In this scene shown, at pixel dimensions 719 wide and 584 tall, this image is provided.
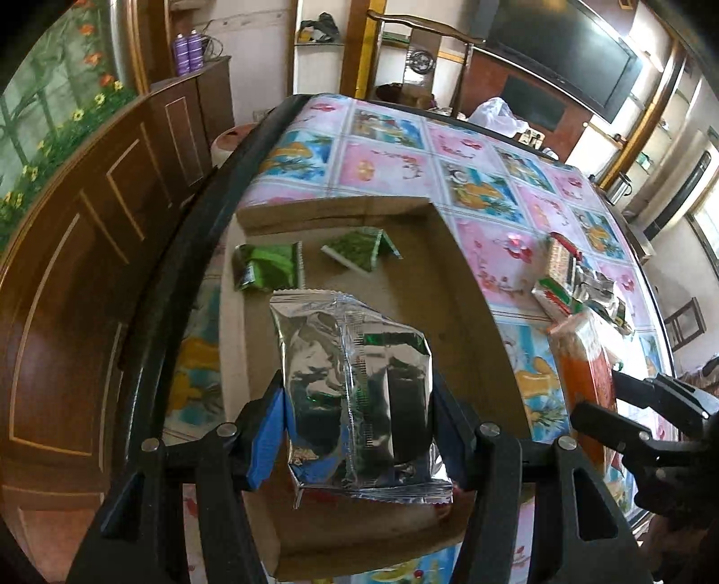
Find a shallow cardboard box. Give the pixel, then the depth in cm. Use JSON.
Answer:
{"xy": [449, 287], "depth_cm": 25.9}

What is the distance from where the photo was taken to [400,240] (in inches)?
11.16

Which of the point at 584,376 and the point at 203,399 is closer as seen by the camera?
the point at 584,376

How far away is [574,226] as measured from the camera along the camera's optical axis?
1.256 ft

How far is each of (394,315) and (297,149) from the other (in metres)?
0.28

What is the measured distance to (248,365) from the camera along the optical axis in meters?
0.20

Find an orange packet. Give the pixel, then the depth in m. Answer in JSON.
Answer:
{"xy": [584, 359], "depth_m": 0.109}

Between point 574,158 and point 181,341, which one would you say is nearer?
point 181,341

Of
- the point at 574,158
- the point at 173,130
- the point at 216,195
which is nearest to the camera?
the point at 216,195

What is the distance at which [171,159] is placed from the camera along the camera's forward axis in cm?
93.7

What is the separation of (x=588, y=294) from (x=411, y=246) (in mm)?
261

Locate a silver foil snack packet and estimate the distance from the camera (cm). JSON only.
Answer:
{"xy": [354, 386], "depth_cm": 10.1}

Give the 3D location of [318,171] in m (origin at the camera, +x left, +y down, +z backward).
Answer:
(0.052, -0.172, -0.331)

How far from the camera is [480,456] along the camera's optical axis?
0.07 m

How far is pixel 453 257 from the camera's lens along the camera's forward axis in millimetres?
253

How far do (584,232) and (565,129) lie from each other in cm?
170.7

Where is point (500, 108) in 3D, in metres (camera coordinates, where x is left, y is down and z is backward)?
(-0.813, -1.107, -1.135)

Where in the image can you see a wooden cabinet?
(90,269)

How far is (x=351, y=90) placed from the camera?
3.690 ft

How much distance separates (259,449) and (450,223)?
0.32 meters

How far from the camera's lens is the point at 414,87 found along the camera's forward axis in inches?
32.29
